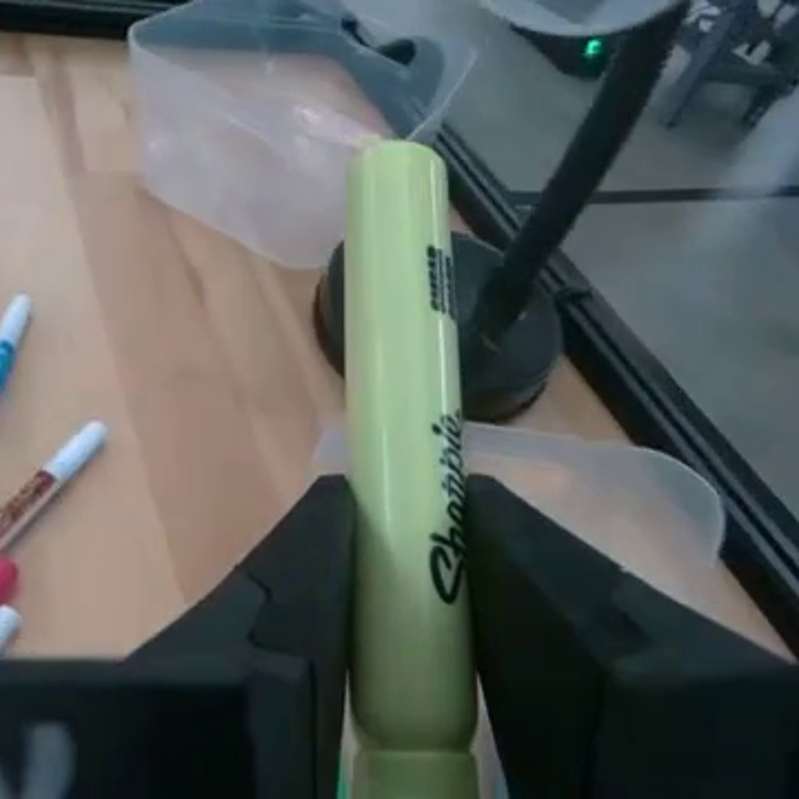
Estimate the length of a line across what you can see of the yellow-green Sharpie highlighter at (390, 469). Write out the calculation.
Actual size ~ 1.7 cm
Opposite edges: (346, 470), (463, 468)
Size in the image = sqrt((463 - 346)**2 + (470 - 468)**2) = 117 px
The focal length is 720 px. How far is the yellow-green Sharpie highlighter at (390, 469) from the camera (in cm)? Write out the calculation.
Distance from the camera = focal length * actual size / size in the image = 720 * 1.7 / 117 = 10.5 cm
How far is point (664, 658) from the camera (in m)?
0.06
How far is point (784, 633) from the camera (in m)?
0.32
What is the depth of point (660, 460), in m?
0.25
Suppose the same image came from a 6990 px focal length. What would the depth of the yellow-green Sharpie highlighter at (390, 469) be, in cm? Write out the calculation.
Distance from the camera = focal length * actual size / size in the image = 6990 * 1.7 / 117 = 101.6 cm
